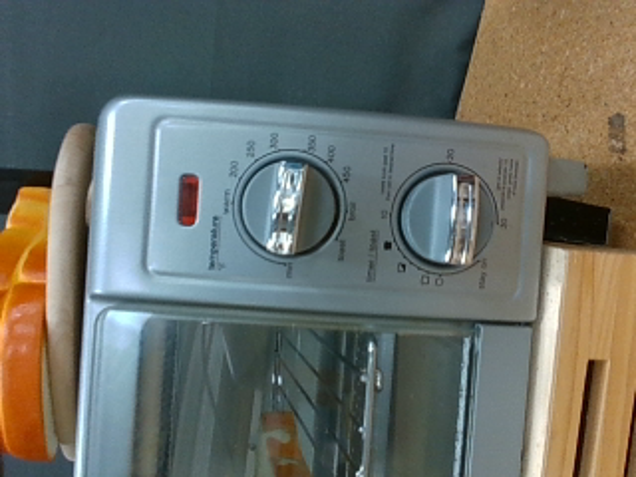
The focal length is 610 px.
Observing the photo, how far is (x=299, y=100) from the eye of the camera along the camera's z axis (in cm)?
49.6

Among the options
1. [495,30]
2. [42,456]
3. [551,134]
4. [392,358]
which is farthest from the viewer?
[495,30]

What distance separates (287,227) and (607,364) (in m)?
0.145

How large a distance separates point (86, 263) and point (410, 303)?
0.151 meters

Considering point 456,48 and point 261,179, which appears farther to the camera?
point 456,48

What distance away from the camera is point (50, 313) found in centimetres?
28.0

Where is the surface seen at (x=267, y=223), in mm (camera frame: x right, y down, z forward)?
(-23, -5, 224)

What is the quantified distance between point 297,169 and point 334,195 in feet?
0.077

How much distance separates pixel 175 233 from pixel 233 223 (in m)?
0.022

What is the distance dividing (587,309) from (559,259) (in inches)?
0.91

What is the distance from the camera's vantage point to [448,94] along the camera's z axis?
1.665 ft

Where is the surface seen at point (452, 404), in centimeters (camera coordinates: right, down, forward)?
(5.1, 6.9, 25.4)

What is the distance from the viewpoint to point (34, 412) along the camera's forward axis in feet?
0.940

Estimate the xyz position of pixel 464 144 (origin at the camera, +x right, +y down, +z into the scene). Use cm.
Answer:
(5.3, -3.7, 24.0)

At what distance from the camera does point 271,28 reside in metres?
0.477

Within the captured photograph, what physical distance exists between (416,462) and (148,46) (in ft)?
1.203

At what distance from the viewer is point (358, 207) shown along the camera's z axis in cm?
23.5

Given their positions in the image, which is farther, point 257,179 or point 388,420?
point 388,420

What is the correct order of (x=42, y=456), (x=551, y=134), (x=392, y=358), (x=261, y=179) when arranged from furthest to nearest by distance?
(x=551, y=134) > (x=42, y=456) > (x=392, y=358) > (x=261, y=179)

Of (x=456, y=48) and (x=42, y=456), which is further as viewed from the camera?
(x=456, y=48)

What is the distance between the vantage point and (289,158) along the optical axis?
23.2cm

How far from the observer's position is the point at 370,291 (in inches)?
9.33

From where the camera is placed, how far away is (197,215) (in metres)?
0.232
